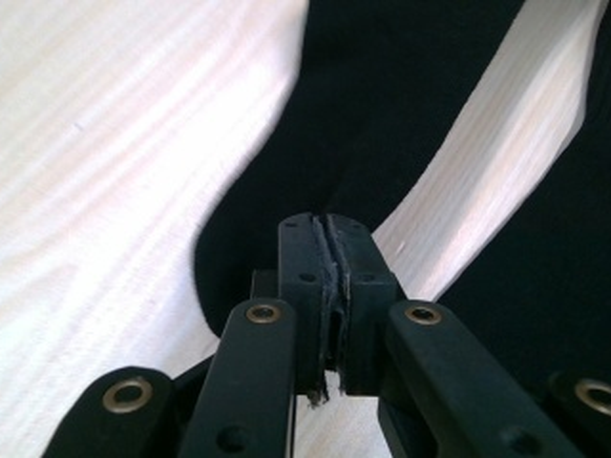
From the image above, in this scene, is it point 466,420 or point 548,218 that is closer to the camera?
point 466,420

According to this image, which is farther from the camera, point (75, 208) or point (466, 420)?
point (75, 208)

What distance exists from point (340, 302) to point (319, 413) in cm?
6.6

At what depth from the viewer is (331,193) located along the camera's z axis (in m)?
0.163

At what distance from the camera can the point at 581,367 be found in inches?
5.55

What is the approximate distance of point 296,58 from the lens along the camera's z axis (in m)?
0.189

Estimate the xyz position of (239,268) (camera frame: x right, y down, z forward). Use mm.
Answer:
(-23, 14, 144)

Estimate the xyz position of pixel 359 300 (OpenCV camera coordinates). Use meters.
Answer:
(0.010, 0.014, 0.081)

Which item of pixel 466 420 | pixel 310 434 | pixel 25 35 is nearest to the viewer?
pixel 466 420

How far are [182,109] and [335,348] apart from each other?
133 mm

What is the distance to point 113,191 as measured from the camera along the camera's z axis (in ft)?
0.526

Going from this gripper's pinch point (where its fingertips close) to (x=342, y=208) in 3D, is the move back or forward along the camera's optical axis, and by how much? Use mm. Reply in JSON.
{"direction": "forward", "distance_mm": 45}

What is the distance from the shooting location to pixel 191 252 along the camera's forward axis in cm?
15.1

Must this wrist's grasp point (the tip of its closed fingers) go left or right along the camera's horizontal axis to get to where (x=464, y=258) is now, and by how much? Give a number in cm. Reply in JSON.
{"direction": "right", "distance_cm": 5.5}

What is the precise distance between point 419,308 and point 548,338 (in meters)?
0.094

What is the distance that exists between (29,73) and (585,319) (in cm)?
24.7

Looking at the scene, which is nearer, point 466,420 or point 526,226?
point 466,420

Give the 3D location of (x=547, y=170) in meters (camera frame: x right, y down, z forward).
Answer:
(0.097, -0.023, 0.171)

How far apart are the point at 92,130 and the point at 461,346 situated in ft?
0.547

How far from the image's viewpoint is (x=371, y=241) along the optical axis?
98 millimetres

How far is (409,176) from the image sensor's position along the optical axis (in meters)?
0.166

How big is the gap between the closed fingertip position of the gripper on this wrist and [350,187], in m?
0.056

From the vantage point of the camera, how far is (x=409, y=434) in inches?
2.71

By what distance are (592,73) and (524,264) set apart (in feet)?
0.332

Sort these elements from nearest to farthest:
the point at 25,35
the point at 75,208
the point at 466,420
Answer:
the point at 466,420
the point at 75,208
the point at 25,35

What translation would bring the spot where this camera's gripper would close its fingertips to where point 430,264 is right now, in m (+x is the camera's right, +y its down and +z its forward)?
(0.042, 0.005, 0.040)

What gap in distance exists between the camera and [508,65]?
0.191m
